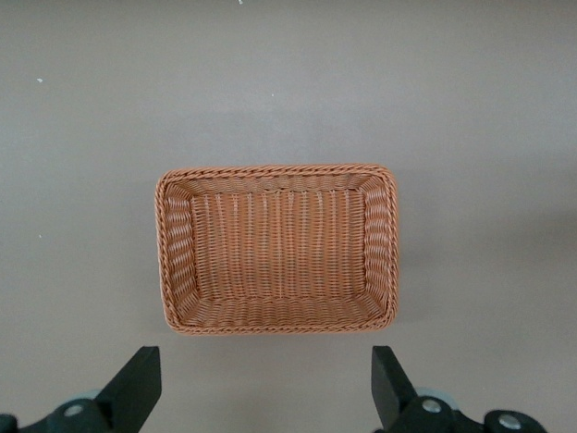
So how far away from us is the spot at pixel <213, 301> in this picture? 578 mm.
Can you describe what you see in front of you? I see an empty, rectangular brown woven basket on a plain grey surface. Two dark gripper fingers reach in from the bottom corners of the view.
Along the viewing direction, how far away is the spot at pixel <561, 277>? 579 mm.
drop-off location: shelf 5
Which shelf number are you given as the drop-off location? The drop-off location is shelf 5.
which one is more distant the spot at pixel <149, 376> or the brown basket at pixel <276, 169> The brown basket at pixel <276, 169>.
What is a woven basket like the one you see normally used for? It is normally used for holding or carrying small items, such as bread or fruit.
